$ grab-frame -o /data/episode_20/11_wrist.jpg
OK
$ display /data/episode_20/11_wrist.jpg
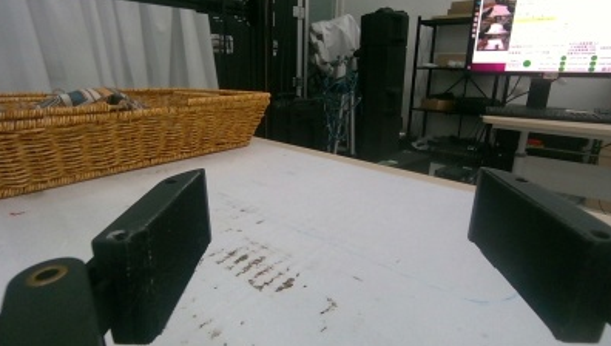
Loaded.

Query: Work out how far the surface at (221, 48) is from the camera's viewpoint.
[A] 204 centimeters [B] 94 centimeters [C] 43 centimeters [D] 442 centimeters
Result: A
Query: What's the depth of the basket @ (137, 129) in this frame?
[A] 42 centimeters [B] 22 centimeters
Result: A
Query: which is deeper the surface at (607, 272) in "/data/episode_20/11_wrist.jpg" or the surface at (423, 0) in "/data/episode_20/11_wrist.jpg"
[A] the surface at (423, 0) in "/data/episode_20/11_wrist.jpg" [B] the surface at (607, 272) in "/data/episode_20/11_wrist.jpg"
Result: A
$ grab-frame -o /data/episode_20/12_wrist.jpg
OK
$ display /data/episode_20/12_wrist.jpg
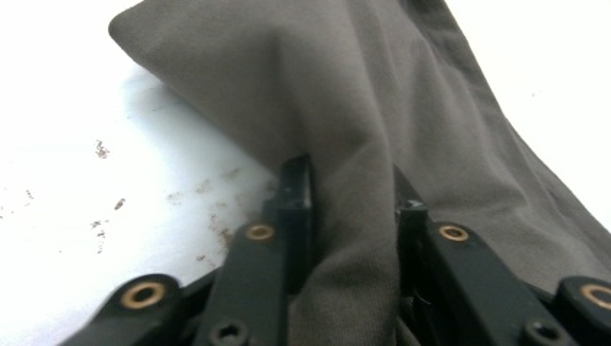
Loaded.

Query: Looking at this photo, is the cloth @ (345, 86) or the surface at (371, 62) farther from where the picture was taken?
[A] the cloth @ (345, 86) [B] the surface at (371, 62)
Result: B
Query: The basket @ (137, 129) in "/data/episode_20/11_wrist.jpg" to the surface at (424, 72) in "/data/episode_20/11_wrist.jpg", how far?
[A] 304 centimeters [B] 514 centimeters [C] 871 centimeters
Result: A
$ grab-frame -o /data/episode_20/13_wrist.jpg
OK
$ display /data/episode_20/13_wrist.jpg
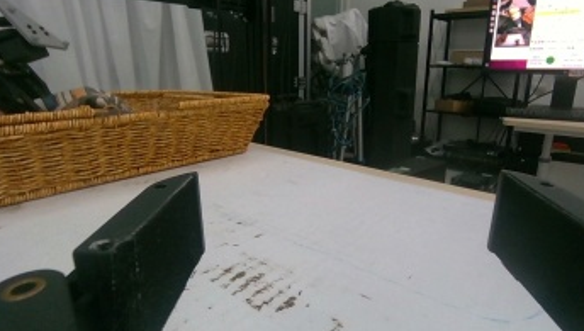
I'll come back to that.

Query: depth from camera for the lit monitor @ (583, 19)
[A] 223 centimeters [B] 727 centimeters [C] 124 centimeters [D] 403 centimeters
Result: C
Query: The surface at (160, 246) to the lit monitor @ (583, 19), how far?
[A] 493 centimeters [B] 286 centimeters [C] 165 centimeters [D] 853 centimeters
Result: C
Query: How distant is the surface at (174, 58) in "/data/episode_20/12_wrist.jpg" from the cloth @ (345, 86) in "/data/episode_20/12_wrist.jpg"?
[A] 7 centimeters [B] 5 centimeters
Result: B
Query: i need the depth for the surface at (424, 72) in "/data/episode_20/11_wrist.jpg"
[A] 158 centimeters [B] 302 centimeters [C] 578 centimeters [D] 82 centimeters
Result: B
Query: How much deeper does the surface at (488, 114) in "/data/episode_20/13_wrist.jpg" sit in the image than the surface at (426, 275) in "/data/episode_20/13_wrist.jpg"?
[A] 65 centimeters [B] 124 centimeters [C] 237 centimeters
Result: C
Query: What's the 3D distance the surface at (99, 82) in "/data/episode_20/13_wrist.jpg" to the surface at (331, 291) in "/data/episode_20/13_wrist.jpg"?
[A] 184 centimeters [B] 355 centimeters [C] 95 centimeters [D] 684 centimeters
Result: A
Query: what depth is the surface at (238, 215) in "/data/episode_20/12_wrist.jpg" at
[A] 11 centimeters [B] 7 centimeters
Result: A
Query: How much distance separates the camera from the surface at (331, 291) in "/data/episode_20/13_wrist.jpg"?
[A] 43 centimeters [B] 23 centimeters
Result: B
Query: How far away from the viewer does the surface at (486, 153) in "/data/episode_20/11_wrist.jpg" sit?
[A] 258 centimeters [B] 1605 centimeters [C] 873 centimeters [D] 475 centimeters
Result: A
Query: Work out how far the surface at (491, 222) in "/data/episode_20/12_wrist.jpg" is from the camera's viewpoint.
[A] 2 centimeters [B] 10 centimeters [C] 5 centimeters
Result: B
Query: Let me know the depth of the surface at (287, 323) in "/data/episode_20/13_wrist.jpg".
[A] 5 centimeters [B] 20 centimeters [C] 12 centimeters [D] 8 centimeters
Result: B
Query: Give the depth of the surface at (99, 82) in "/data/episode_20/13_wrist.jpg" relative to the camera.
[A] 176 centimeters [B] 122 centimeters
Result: A
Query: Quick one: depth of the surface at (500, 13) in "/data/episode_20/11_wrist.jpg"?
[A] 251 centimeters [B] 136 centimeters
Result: B
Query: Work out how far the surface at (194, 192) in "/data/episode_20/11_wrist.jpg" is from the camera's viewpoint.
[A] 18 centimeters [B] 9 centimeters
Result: B
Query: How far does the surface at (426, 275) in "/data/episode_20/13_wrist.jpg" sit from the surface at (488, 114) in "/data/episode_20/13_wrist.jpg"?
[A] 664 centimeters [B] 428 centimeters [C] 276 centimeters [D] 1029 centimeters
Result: C
